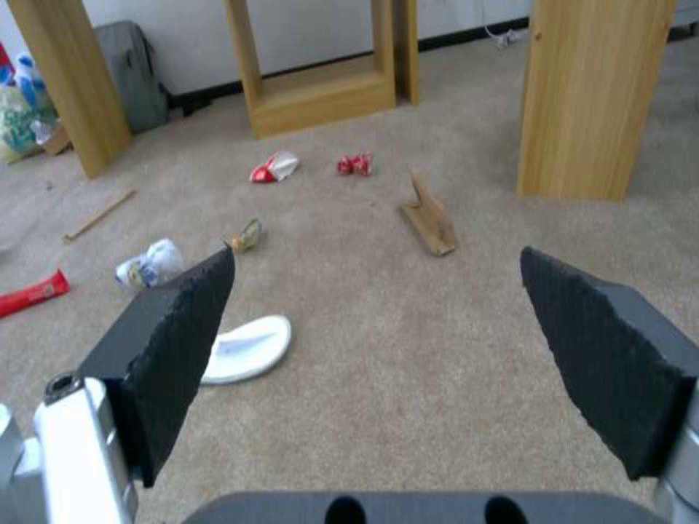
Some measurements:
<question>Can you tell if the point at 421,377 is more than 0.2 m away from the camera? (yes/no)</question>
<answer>yes</answer>
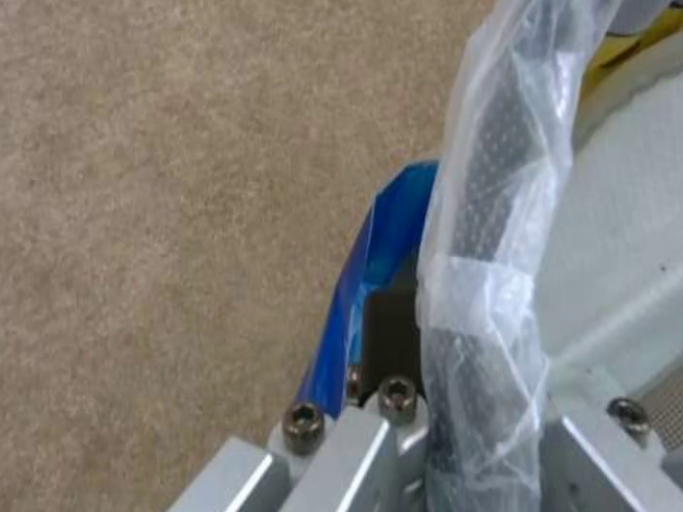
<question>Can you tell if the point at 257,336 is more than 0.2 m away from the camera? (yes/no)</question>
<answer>yes</answer>
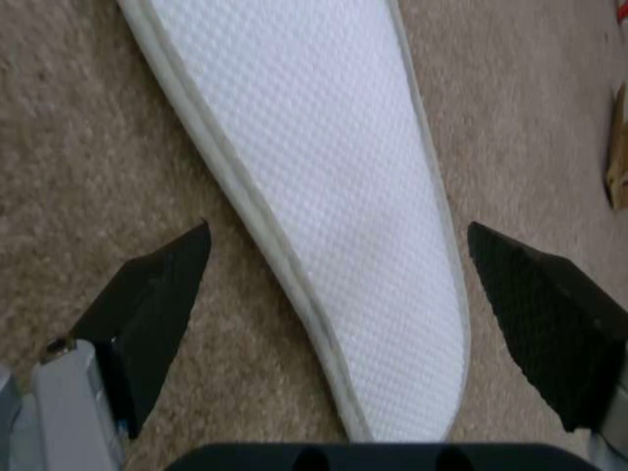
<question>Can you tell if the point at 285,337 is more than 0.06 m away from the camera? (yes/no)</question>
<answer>yes</answer>
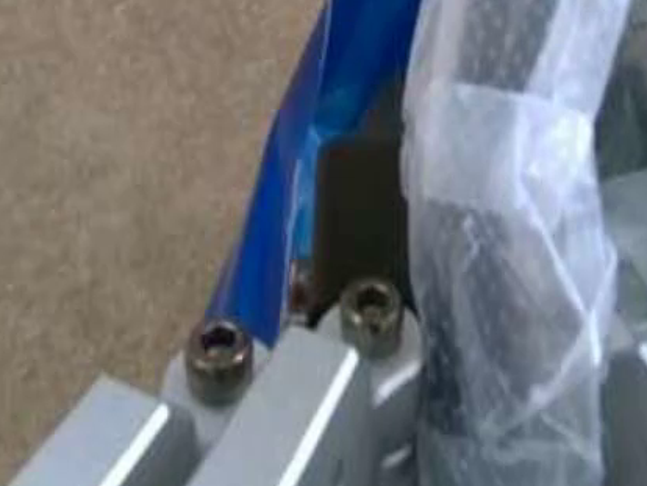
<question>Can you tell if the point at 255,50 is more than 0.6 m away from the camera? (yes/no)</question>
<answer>no</answer>
